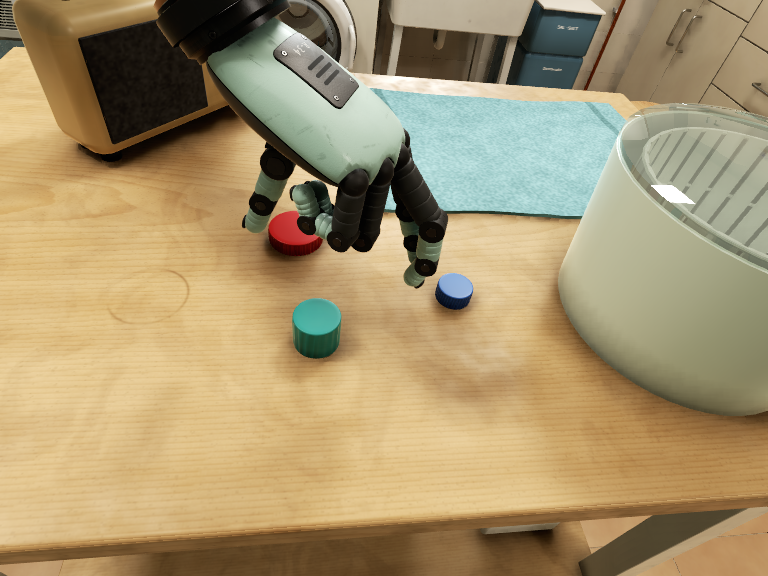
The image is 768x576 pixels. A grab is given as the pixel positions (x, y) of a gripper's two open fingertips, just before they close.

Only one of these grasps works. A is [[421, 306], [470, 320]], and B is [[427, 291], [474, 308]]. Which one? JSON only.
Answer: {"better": "B", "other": "slips"}

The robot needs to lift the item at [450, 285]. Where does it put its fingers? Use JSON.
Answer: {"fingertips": [[425, 285], [480, 303]]}

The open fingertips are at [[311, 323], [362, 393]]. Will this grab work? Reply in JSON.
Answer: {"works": false, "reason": "finger_hits_object"}

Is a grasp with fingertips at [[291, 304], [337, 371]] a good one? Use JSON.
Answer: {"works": true}

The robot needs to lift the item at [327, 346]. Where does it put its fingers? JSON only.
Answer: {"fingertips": [[280, 334], [352, 335]]}

